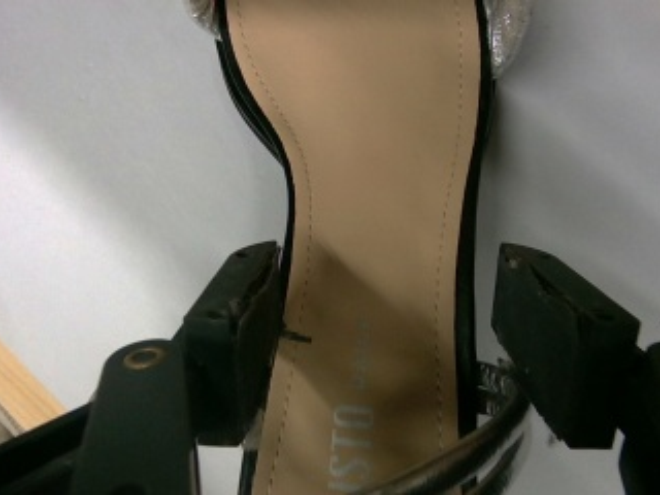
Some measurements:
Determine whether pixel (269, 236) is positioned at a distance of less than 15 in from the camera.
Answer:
yes
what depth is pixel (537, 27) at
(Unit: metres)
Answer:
0.140 m
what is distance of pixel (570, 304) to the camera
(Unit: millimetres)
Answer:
72 mm
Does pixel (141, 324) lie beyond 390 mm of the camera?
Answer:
no
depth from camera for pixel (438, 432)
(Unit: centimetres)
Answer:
9.3 cm
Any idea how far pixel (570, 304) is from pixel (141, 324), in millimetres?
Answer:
139 mm
